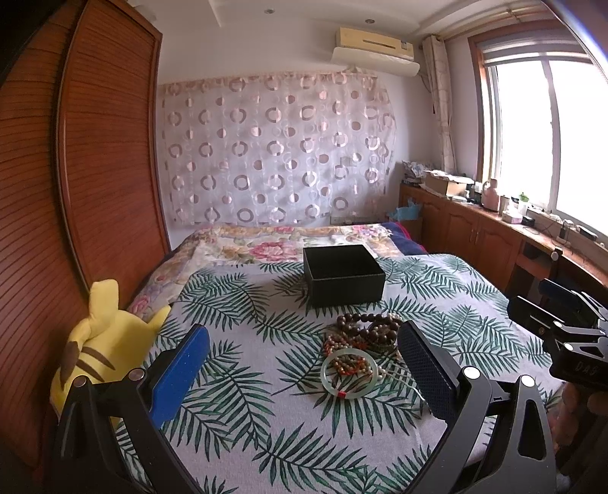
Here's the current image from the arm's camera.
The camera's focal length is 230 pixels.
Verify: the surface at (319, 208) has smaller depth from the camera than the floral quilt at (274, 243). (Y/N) N
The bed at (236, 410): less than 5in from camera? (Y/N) N
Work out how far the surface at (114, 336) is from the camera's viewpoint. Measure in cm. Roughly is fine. 41cm
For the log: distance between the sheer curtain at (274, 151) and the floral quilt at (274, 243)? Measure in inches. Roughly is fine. 42in
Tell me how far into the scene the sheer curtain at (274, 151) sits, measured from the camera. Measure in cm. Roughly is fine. 197cm
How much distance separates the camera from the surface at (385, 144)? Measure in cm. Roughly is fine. 202cm
